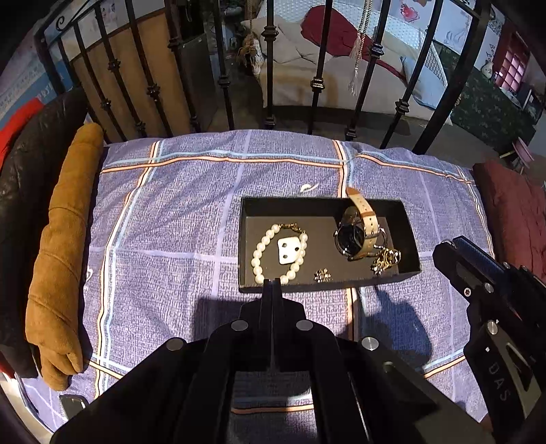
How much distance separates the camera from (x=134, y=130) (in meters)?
0.570

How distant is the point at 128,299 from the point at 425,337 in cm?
37.3

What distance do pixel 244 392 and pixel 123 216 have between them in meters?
0.271

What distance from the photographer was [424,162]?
1.021ft

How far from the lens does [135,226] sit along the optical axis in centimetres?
24.4

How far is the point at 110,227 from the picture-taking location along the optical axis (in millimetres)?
240

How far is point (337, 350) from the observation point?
0.064m

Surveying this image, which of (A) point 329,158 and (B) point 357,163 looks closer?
(B) point 357,163

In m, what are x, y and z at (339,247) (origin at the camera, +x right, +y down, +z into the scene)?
(0.078, 0.020, 0.238)

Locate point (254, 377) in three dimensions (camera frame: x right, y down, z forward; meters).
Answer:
(-0.019, 0.149, 0.173)

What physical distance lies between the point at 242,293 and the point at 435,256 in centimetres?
18.4

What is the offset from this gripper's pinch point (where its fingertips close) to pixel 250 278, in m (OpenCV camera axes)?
(-0.023, 0.017, 0.089)

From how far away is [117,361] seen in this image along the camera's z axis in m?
0.161

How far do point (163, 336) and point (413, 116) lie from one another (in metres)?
1.213

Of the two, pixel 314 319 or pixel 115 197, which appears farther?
pixel 115 197

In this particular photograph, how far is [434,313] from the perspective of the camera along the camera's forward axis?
0.649ft

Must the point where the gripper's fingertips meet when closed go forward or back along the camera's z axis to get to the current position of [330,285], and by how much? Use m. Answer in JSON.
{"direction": "forward", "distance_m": 0.064}

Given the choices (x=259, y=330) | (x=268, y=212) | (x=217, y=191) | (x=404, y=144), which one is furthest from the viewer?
(x=404, y=144)

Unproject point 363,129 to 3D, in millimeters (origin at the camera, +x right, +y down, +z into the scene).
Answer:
(559, -616, 1093)

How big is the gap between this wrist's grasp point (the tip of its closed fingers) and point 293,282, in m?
0.095

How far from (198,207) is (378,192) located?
25.1 centimetres

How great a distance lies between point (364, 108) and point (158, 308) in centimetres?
107.2

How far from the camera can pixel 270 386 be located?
17.0 cm

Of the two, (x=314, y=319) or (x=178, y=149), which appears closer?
(x=314, y=319)

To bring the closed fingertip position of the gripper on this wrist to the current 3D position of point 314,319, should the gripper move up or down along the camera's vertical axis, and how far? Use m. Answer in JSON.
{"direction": "down", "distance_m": 0.060}

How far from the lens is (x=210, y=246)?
0.768ft

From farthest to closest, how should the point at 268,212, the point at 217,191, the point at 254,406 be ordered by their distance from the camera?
the point at 217,191 → the point at 268,212 → the point at 254,406
